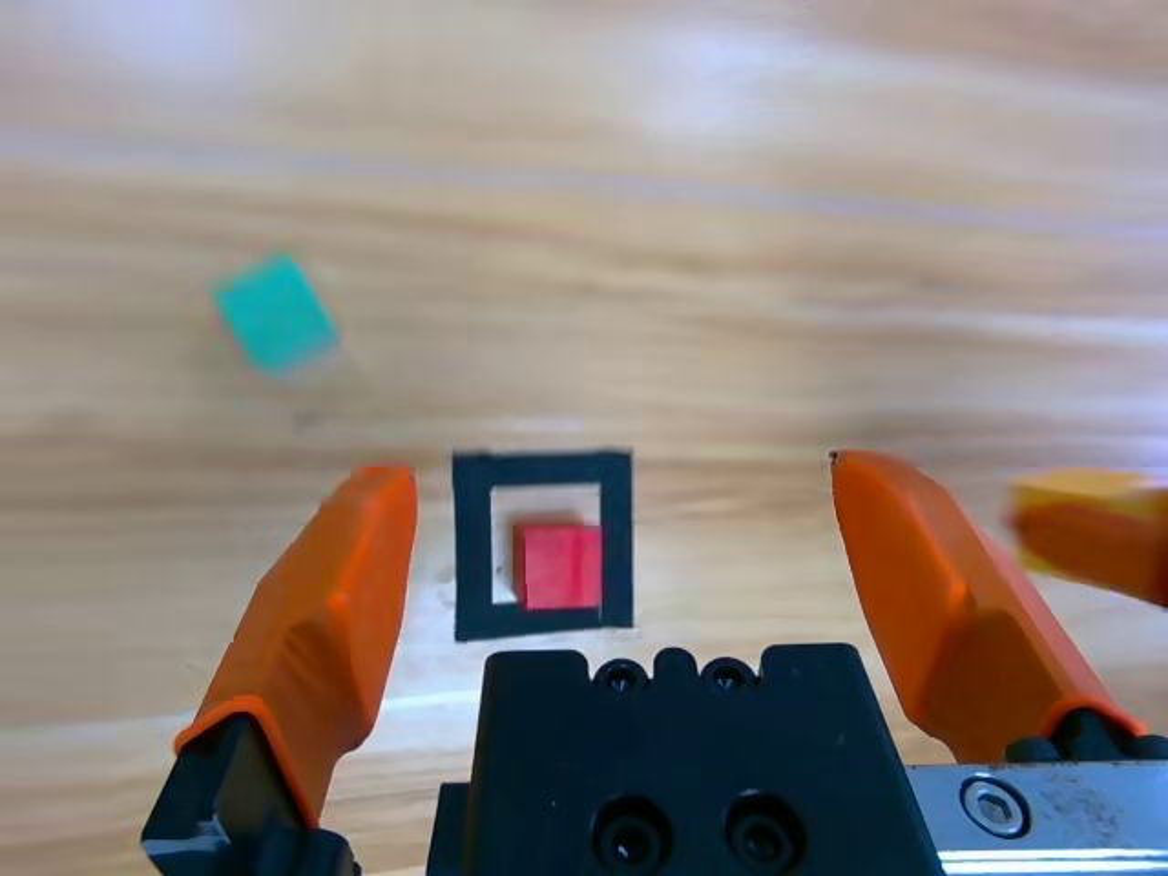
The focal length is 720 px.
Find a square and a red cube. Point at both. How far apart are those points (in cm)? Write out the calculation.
Square: at (281, 327), depth ≈ 33.7 cm
Red cube: at (557, 555), depth ≈ 36.7 cm
Offset in the image plane ≈ 17.1 cm
Depth offset = 36.7 − 33.7 = 3.0 cm
Distance = √(offset in the image plane² + depth offset²) = √(17.1² + 3.0²) = 17.4 cm
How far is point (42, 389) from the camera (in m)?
0.345
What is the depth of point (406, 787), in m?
0.382
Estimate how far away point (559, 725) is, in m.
0.073
